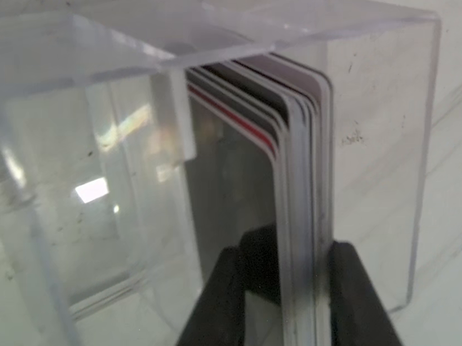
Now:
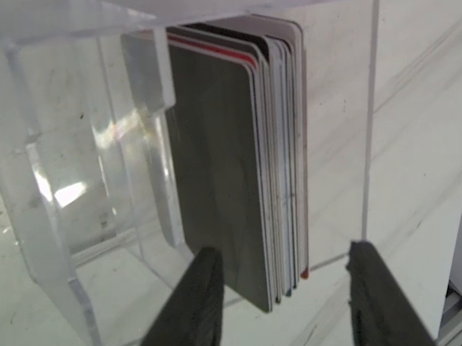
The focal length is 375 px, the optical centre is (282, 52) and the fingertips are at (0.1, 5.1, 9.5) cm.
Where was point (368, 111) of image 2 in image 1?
[425, 127]
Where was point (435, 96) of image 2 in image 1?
out of view
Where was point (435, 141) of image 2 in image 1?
out of view
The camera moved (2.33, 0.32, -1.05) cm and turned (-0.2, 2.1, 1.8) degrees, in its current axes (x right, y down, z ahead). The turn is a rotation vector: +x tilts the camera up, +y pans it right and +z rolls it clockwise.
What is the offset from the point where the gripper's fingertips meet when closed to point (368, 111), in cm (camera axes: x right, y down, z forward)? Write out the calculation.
Match in image 1: (425, 127)
Lens distortion: small
Without the rotation = (425, 127) rotated by (0.2, -2.1, -1.8) degrees = (412, 120)
Disparity in x = 412 − 368 = 44 px
Pixels from centre = 412 − 282 = 130 px
Depth = (focal length × move right − pixels from centre × move ahead) / disparity = (375 × 2.33 − 130 × (-1.05)) / 44 = (873.75 − (-136.5)) / 44 = 1010.25 / 44 = 23.0 cm
Right of the camera ≈ 5.3 cm
Down from the camera ≈ 3.3 cm
Offset = (right, down, depth) − fingertips = (5.3, 3.3, 23.0) − (0.1, 5.1, 9.5) = (5.2, -1.8, 13.5) cm
Between the fingers? no
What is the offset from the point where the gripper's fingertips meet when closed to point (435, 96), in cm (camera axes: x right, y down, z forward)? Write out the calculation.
Match in image 1: out of view, so can't triangulate
Depth by eye ≈ 27.2 cm
Right of the camera ≈ 11.1 cm
Down from the camera ≈ 3.0 cm
Offset = (right, down, depth) − fingertips = (11.1, 3.0, 27.2) − (0.1, 5.1, 9.5) = (11.0, -2.1, 17.7) cm
Between the fingers? no
